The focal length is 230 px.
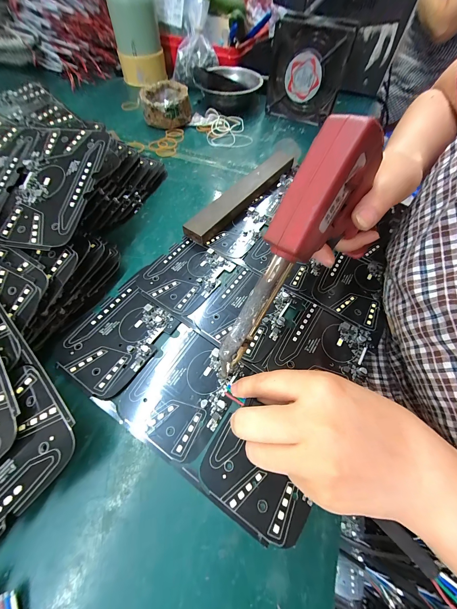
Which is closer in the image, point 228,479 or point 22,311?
point 228,479

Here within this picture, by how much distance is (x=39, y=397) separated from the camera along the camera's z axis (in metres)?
0.154

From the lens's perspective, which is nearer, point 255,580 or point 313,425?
point 313,425

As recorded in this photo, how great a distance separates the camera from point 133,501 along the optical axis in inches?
6.21

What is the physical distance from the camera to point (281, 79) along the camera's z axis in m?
0.467

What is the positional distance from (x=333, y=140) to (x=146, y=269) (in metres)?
0.202

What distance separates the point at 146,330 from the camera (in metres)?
0.217

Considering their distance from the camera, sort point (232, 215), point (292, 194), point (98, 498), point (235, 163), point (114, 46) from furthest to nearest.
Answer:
1. point (114, 46)
2. point (235, 163)
3. point (232, 215)
4. point (98, 498)
5. point (292, 194)

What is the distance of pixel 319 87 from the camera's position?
397 millimetres

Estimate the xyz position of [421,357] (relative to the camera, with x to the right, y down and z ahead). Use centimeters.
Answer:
(14.1, 3.8, 17.0)

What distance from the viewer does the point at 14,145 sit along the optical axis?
0.762ft

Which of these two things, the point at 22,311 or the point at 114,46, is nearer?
the point at 22,311

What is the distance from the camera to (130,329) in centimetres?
21.7

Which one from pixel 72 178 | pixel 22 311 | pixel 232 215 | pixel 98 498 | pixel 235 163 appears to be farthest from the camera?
pixel 235 163

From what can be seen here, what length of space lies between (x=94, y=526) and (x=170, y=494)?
0.050m

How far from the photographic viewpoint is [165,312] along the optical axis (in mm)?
227

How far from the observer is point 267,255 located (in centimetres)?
26.5

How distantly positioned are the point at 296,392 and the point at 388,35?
2.234 feet

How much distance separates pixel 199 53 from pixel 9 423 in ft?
2.179

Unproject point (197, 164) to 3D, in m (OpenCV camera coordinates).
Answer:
(-0.049, -0.219, 0.364)

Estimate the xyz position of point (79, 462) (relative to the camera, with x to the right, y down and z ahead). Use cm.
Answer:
(-10.6, 11.2, 16.6)

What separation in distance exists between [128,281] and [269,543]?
24.1 cm

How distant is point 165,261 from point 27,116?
0.239m
